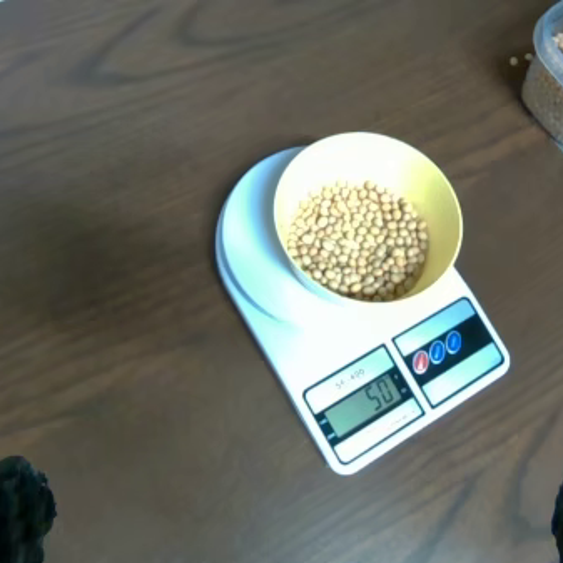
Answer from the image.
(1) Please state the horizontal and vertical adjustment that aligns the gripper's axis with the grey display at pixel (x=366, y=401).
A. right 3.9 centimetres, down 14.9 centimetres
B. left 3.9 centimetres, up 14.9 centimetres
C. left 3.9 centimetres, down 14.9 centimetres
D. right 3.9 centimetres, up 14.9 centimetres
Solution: A
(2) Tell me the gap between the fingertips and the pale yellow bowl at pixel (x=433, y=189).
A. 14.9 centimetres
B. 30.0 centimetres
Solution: B
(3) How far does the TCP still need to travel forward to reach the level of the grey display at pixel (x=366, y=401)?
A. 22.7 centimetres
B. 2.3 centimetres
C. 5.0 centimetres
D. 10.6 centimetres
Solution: A
